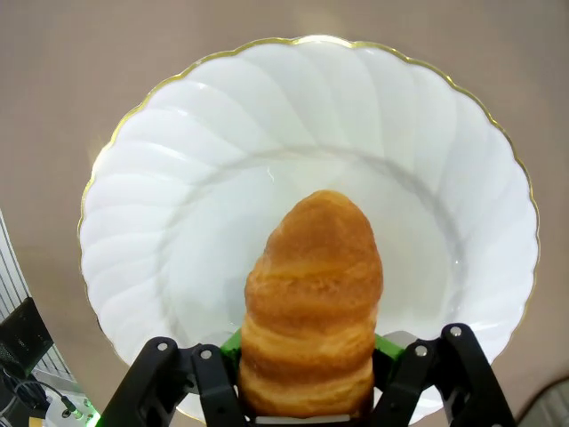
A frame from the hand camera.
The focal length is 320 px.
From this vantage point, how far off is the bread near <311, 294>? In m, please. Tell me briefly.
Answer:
0.089 m.
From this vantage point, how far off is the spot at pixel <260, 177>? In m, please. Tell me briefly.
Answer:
0.119 m.
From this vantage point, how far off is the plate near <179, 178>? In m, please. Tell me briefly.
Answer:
0.119 m.
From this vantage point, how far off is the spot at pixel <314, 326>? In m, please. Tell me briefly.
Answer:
0.088 m.
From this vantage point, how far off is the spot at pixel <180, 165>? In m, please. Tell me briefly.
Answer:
0.117 m.
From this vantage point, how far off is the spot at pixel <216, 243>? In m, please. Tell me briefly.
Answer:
0.132 m.
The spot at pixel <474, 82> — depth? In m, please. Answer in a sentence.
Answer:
Its depth is about 0.103 m.
